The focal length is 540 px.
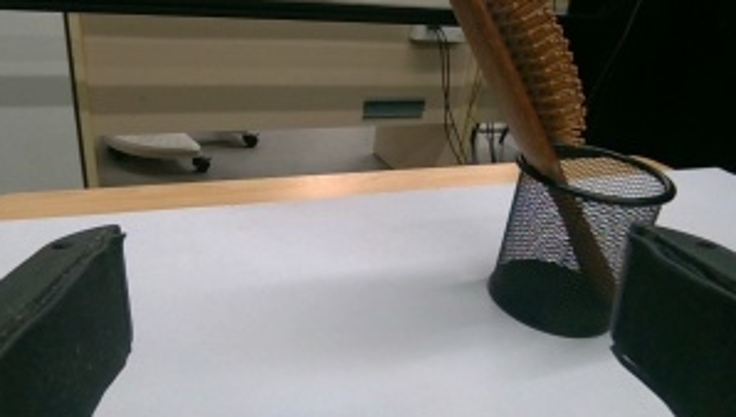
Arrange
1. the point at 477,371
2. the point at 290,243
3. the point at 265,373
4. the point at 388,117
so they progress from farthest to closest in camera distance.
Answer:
the point at 388,117 → the point at 290,243 → the point at 477,371 → the point at 265,373

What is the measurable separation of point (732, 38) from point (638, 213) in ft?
4.674

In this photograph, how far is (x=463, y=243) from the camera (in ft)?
1.450

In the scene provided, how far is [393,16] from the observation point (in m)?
1.201

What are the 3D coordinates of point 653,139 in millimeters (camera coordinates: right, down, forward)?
(809, -198, 1621)

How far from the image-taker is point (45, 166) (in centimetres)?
129.4

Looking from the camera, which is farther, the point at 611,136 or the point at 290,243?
the point at 611,136

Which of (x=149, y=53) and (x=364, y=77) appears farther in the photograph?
(x=364, y=77)

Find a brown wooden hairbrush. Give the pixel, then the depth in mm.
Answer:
(524, 55), 285 mm

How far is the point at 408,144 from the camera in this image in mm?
2070

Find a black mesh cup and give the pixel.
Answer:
[574,243]

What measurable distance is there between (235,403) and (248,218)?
198 millimetres

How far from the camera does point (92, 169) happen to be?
4.456 feet

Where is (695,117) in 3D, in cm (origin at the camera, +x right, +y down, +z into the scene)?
(87.2, -24.5, 153.3)

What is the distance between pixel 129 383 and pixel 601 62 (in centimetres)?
150.1

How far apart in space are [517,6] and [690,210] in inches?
15.21

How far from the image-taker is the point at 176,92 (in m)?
1.389

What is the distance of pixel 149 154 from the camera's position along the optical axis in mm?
1898

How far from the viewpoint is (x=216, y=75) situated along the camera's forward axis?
4.628 ft
